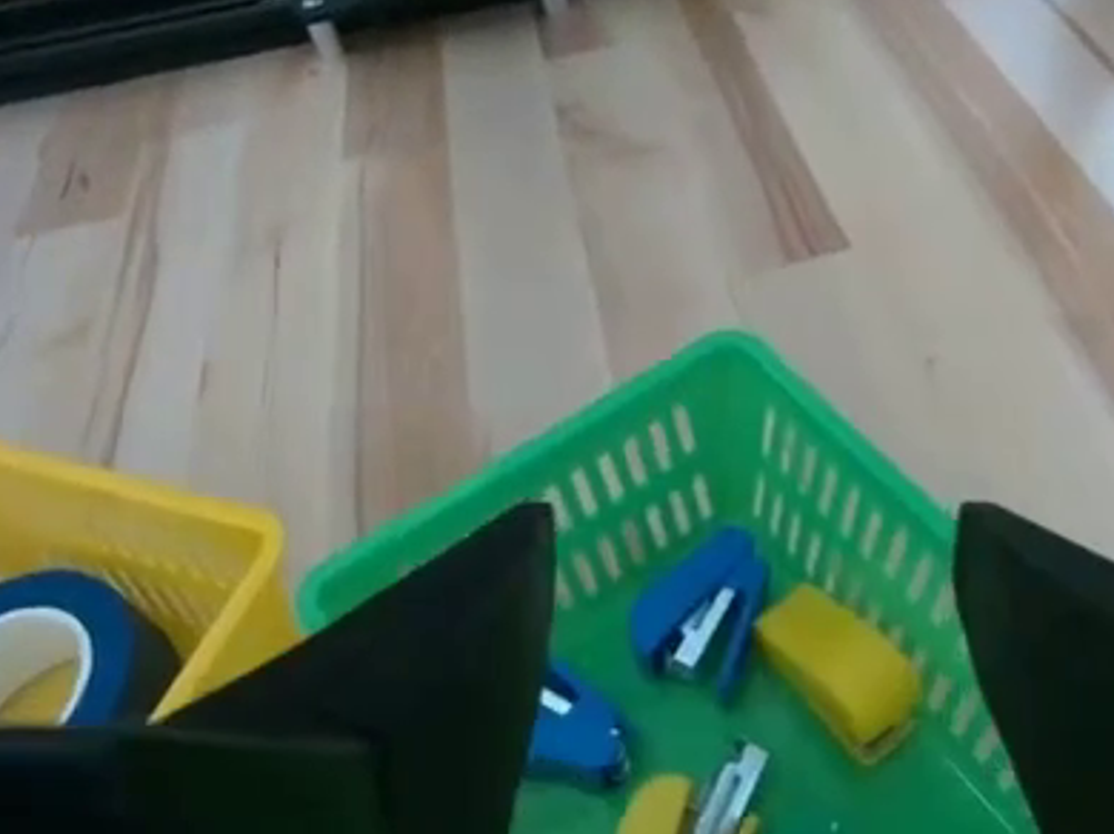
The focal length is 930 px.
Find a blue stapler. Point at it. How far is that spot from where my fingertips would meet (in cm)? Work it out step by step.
Where the fingertips would meet: at (763, 542), depth: about 11.0 cm
Blue stapler: at (706, 595), depth: about 21.5 cm
Ahead = object depth - fingertip depth = 21.5 - 11.0 = 10.5 cm
Right of the fingertips: about -0.3 cm
Down from the fingertips: about 3.1 cm
Straight-line distance = sqrt(ahead^2 + right^2 + down^2) = sqrt(10.5^2 + (-0.3)^2 + 3.1^2) = 11.0 cm
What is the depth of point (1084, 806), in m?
0.079
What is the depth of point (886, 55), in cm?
38.3
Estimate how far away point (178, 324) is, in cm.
31.9
